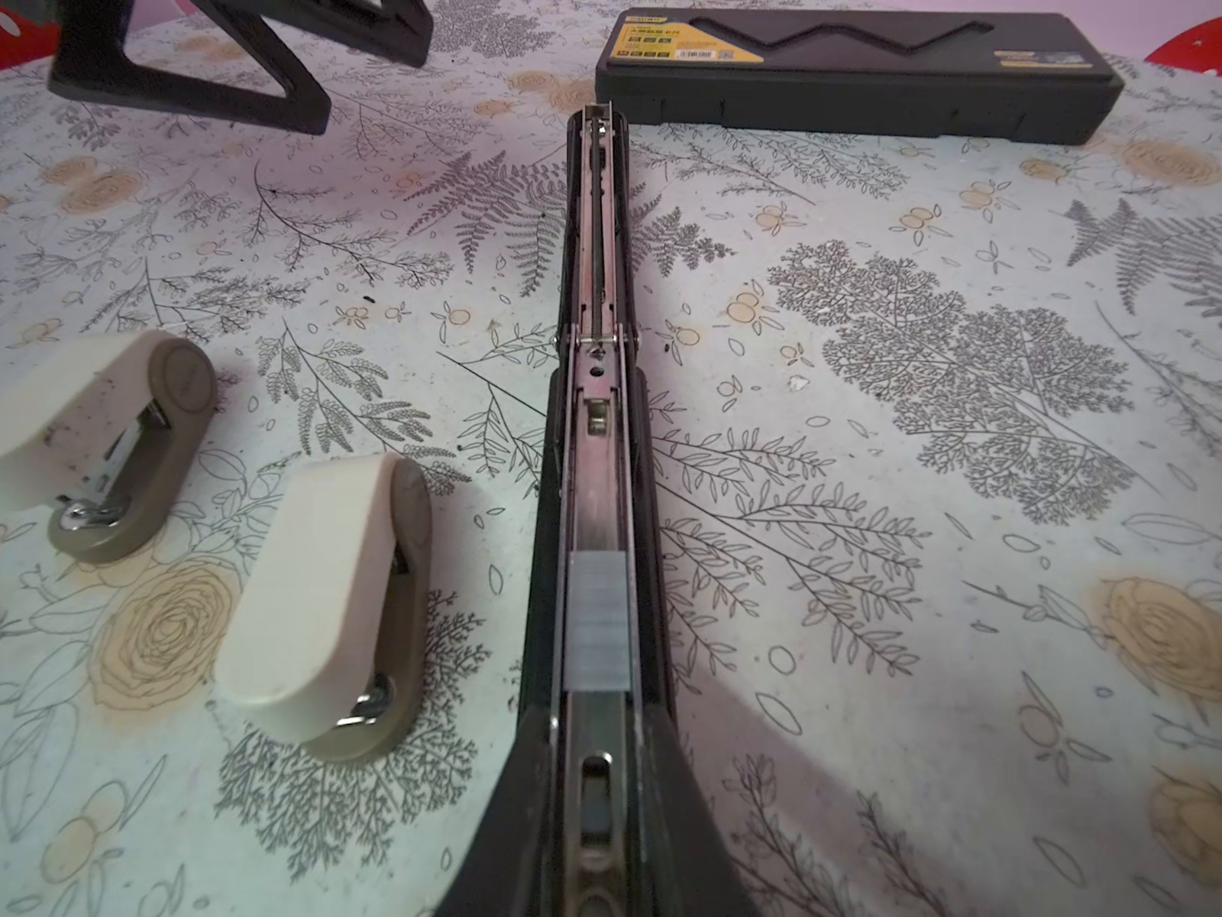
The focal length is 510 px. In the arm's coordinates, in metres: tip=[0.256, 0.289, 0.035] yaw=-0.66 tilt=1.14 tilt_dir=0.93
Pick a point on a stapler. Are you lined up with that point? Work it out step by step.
Stapler: at (84, 441)
Spot straight below the gripper: (596, 764)
Error right in the picture ≈ -0.134 m
Error up in the picture ≈ 0.067 m
Picture right, in the arm's axes = (cos(yaw), sin(yaw)) = (cos(-0.66), sin(-0.66)) = (0.790, -0.613)
Picture up, in the arm's axes = (-sin(yaw), cos(yaw)) = (0.613, 0.790)
Move = error right × picture right + error up × picture up = -0.134 × (0.790, -0.613) + 0.067 × (0.613, 0.790) = (-0.065, 0.135) m
Target = tip + move = (0.256, 0.289) + (-0.065, 0.135) = (0.191, 0.424) m
Length of the move = √((-0.065)² + 0.135²) = 0.150 m
Lined up (within 0.02 m)? 0.150 ≥ 0.02, so no
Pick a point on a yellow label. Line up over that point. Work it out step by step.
Yellow label: at (664, 40)
Spot straight below the gripper: (596, 764)
Error right in the picture ≈ 0.041 m
Error up in the picture ≈ 0.319 m
Picture right, in the arm's axes = (cos(yaw), sin(yaw)) = (cos(-0.66), sin(-0.66)) = (0.790, -0.613)
Picture up, in the arm's axes = (-sin(yaw), cos(yaw)) = (0.613, 0.790)
Move = error right × picture right + error up × picture up = 0.041 × (0.790, -0.613) + 0.319 × (0.613, 0.790) = (0.228, 0.227) m
Target = tip + move = (0.256, 0.289) + (0.228, 0.227) = (0.484, 0.516) m
Length of the move = √(0.228² + 0.227²) = 0.322 m
Lined up before the move (within 0.02 m)? 0.322 ≥ 0.02, so no
